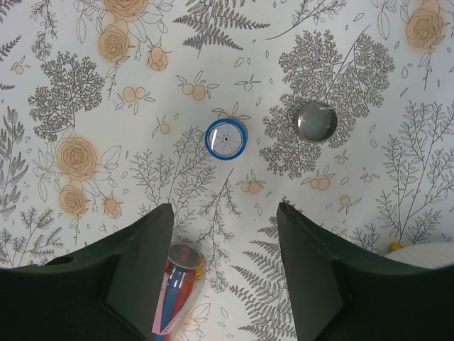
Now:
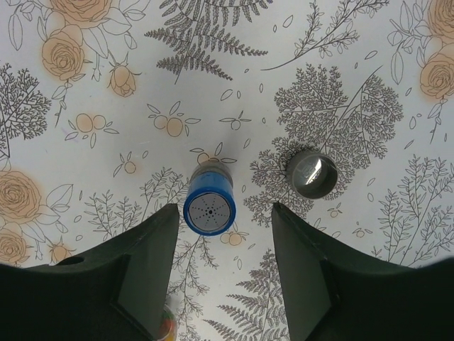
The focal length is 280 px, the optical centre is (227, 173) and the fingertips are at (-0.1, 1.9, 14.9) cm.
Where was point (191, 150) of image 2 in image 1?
[212, 111]
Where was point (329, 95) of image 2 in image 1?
[325, 55]
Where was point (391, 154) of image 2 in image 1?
[388, 102]
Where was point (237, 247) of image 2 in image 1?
[257, 195]
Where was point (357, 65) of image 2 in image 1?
[348, 27]
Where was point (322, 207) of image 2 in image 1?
[329, 154]
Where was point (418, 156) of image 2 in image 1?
[414, 102]
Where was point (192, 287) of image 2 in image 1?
[219, 234]
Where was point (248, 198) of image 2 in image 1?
[263, 149]
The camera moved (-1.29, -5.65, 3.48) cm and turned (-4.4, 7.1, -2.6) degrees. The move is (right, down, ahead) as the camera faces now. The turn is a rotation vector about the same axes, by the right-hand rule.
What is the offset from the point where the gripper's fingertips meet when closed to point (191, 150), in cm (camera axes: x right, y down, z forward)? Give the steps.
Same point in image 1: (212, 111)
Lens distortion: small
Without the rotation = (212, 111) rotated by (4.4, -7.1, 2.6) degrees = (180, 85)
Parallax in y = 85 - 150 = -65 px
Pixels from centre = 85 - 173 = -88 px
Depth = (focal length * move down - pixels from centre * move ahead) / parallax = (280 * (-5.65) - (-88) * 3.48) / (-65) = (-1582 - (-306.24)) / (-65) = -1275.76 / (-65) = 19.6 cm
Right of the camera = (x - centre x) * depth / focal length = (191 - 227) * 19.6 / 280 = -2.5 cm
Down from the camera = (y - centre y) * depth / focal length = (150 - 173) * 19.6 / 280 = -1.6 cm
From the fingertips = (right, down, depth) - fingertips = (-2.5, -1.6, 19.6) - (-0.1, 1.9, 14.9) = (-2.4, -3.5, 4.7) cm
Would the fingertips close on that exact spot? no
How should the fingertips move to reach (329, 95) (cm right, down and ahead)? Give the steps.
Same point in image 1: (325, 55)
Lens distortion: small
Without the rotation = (325, 55) rotated by (4.4, -7.1, 2.6) degrees = (296, 38)
Parallax in y = 38 - 95 = -57 px
Pixels from centre = 38 - 173 = -135 px
Depth = (focal length * move down - pixels from centre * move ahead) / parallax = (280 * (-5.65) - (-135) * 3.48) / (-57) = (-1582 - (-469.8)) / (-57) = -1112.2 / (-57) = 19.5 cm
Right of the camera = (x - centre x) * depth / focal length = (329 - 227) * 19.5 / 280 = 7.1 cm
Down from the camera = (y - centre y) * depth / focal length = (95 - 173) * 19.5 / 280 = -5.4 cm
From the fingertips = (right, down, depth) - fingertips = (7.1, -5.4, 19.5) - (-0.1, 1.9, 14.9) = (7.2, -7.3, 4.6) cm
Would the fingertips close on that exact spot? no
